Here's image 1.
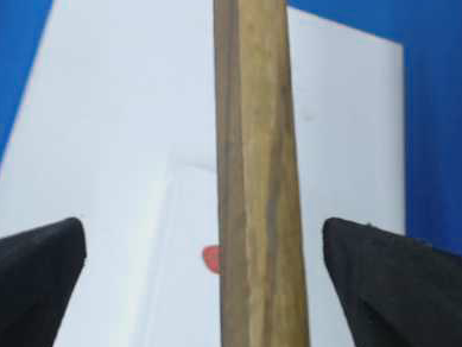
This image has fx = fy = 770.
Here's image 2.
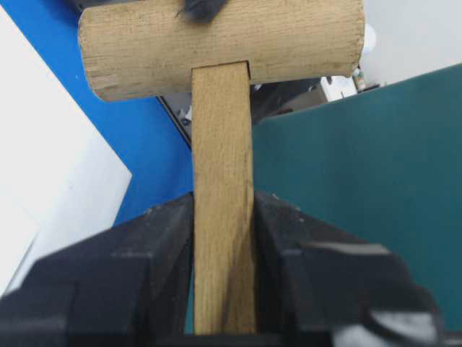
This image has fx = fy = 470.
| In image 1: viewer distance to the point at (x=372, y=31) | 495 mm. |
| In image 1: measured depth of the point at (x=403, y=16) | 513 mm. |
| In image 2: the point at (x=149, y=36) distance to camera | 151 mm. |
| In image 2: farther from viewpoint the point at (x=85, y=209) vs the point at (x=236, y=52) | The point at (x=85, y=209). |
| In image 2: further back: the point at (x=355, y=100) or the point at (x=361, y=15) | The point at (x=355, y=100). |
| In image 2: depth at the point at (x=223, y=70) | 151 mm. |
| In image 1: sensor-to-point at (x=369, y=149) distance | 439 mm. |
